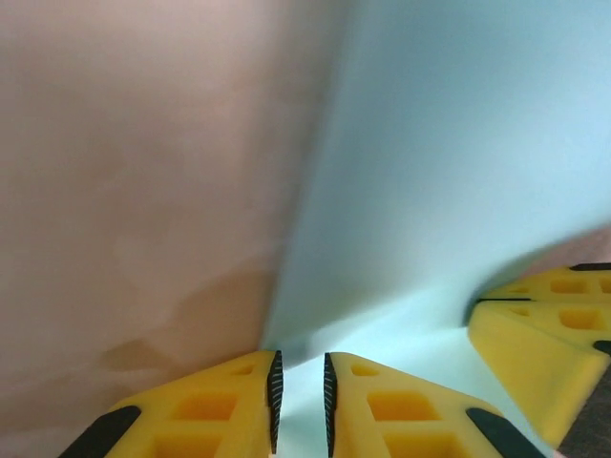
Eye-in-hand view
[INFO] depth order pixel (32, 165) vs pixel (430, 378) - farther: Pixel (430, 378).
[INFO] Euclidean pixel (155, 137)–pixel (430, 378): 4.7 inches.
[INFO] estimated depth of pixel (594, 327): 4.0 inches.
[INFO] pixel (291, 120) camera distance: 3.0 inches.
[INFO] distance camera to pixel (127, 427): 2.3 inches.
